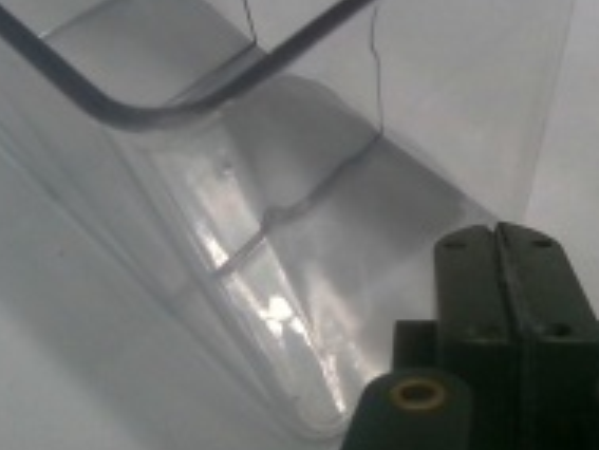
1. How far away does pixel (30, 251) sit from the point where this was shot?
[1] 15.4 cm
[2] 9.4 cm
1
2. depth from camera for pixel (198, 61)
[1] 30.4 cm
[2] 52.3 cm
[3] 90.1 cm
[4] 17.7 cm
4
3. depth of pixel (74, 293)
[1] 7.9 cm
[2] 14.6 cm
2
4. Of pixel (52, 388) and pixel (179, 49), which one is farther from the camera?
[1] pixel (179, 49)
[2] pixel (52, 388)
1
